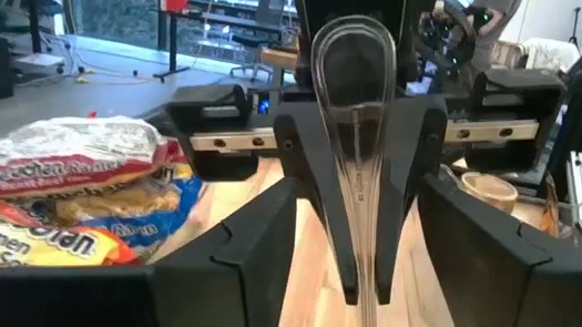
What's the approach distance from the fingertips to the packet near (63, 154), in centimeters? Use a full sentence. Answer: Along where the gripper points, the separation between its tips and the packet near (63, 154) is 13.6 centimeters.
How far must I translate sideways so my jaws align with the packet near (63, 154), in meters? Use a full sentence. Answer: The off-center distance of the packet near (63, 154) from the gripper centerline is 0.201 meters to the left.
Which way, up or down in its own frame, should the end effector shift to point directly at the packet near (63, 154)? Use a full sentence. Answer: To aim directly at the packet near (63, 154), the end effector must shift, in its own frame, down.
